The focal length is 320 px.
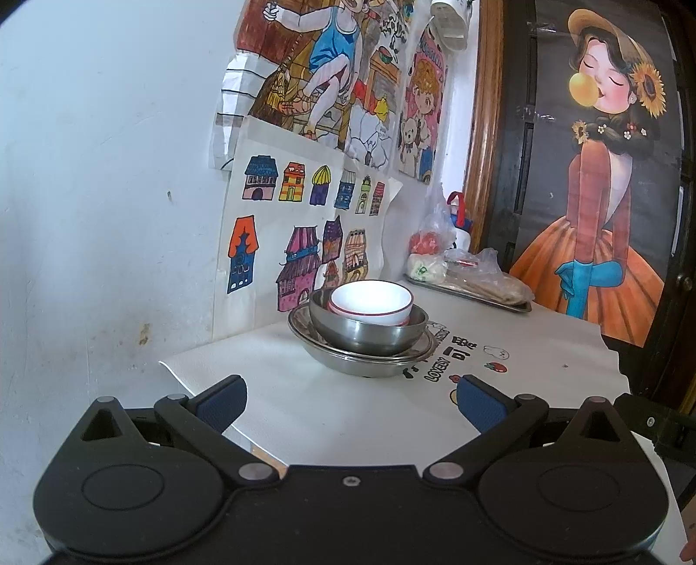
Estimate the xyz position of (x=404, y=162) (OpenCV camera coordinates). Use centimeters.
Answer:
(10.9, -28.1, 61.4)

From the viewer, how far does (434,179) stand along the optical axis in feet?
2.64

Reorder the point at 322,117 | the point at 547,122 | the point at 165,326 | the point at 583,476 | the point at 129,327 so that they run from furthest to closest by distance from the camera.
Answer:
the point at 547,122, the point at 322,117, the point at 165,326, the point at 129,327, the point at 583,476

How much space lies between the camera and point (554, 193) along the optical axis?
2.906ft

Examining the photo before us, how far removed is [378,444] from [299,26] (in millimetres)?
423

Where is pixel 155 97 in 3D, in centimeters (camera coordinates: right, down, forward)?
(-15.6, -16.4, 18.9)

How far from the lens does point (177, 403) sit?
87 mm

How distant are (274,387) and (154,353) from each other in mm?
120

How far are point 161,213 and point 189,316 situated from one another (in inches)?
4.13

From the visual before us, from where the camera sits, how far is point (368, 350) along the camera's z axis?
0.31 meters

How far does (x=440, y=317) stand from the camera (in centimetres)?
54.3

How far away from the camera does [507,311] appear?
649 millimetres

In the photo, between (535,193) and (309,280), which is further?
(535,193)

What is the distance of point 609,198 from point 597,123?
267 millimetres

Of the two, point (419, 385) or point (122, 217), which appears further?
point (419, 385)

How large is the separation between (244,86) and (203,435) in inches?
11.93

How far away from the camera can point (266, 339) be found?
1.173ft

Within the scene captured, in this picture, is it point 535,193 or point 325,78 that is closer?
point 325,78

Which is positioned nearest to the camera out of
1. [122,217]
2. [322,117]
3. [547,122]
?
[122,217]

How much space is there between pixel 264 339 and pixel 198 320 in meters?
0.08

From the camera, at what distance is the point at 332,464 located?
0.20 meters

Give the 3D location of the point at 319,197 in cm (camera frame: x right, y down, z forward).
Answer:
(-4.1, -13.4, 41.2)

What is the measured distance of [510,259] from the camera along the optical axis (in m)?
1.01
